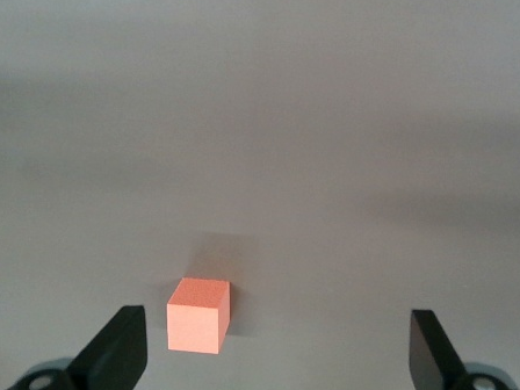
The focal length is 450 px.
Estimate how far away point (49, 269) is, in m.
0.57
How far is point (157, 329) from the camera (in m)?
0.59
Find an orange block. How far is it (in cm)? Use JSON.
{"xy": [199, 313], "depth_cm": 51.3}
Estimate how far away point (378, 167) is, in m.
0.52
